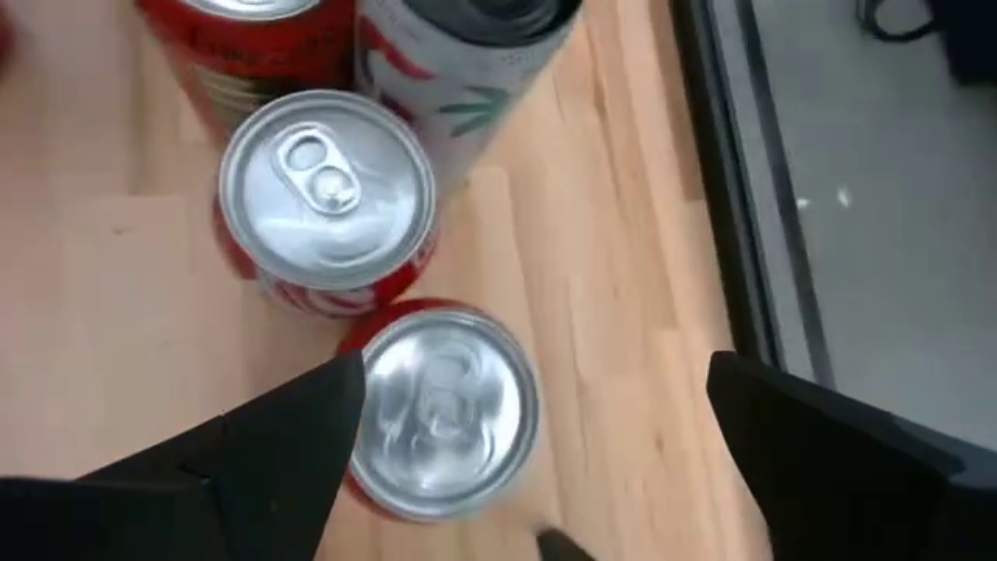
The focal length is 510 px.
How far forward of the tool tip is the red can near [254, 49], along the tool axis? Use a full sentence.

The approach depth from the fingertips to the red can near [254, 49] is about 6.3 cm.

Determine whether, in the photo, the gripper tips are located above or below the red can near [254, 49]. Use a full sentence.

The gripper tips appear below the red can near [254, 49] in the photo.

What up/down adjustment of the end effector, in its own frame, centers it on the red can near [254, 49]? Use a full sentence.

The up/down offset of the red can near [254, 49] from the tool axis, in gripper coordinates, is 6.8 cm up.

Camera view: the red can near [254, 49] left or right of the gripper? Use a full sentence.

Measured against the claw, the red can near [254, 49] lies left.

